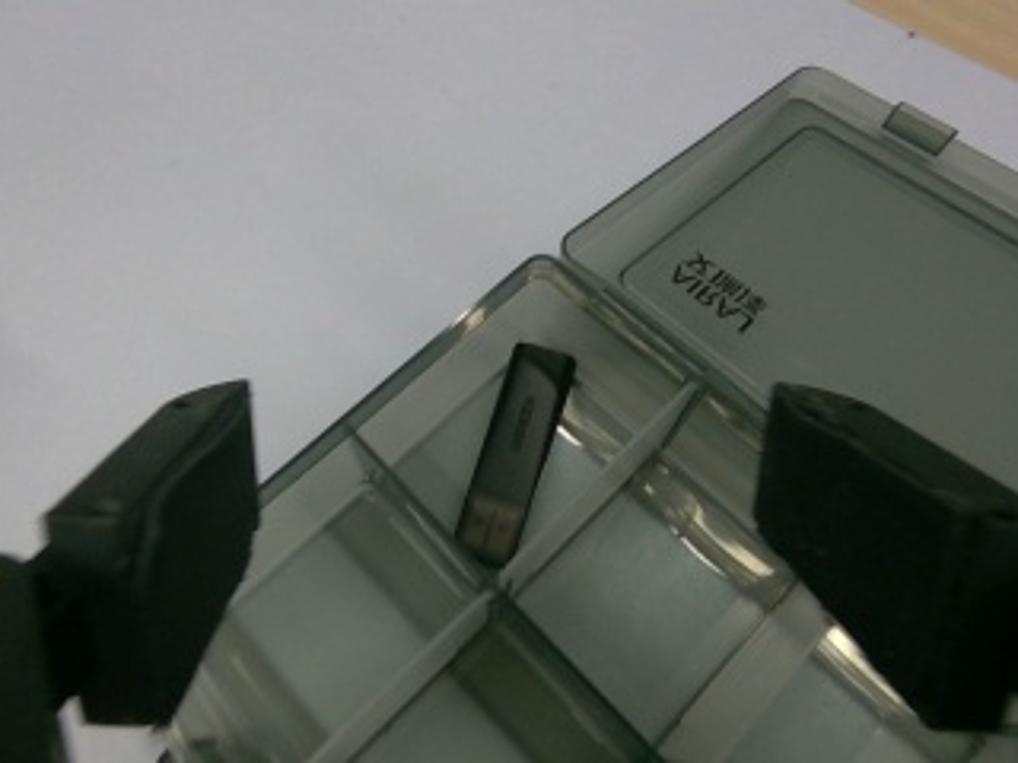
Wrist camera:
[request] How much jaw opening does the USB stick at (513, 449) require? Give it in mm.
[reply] 16 mm
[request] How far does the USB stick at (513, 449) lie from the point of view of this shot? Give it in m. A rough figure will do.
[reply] 0.18 m
